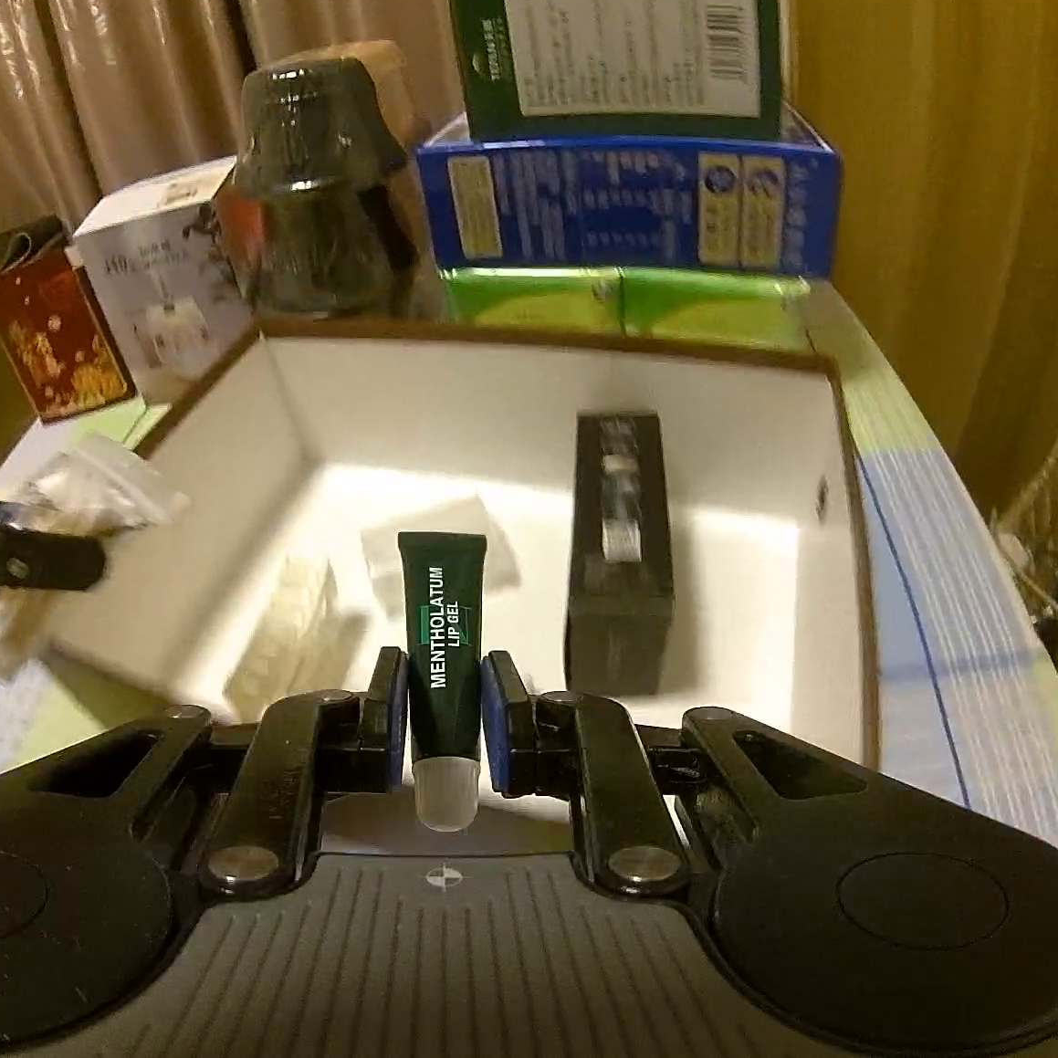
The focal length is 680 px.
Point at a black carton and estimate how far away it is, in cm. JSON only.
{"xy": [619, 598], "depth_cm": 26.2}
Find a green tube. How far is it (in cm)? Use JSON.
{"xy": [442, 565], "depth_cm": 13.9}
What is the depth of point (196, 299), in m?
0.50
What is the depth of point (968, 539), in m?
0.33
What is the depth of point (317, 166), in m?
0.40
